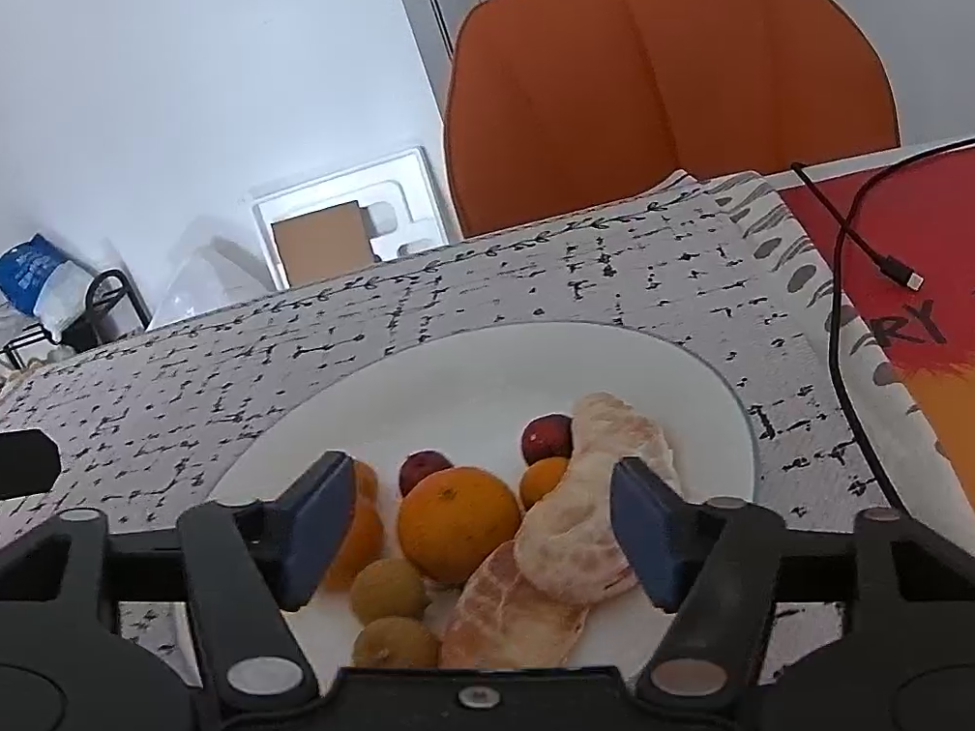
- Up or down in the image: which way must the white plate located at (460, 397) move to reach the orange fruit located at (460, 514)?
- down
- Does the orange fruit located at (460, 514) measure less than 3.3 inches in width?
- yes
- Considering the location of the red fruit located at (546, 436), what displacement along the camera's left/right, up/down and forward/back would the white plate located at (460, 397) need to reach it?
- right by 1.3 inches / down by 0.3 inches / back by 2.0 inches
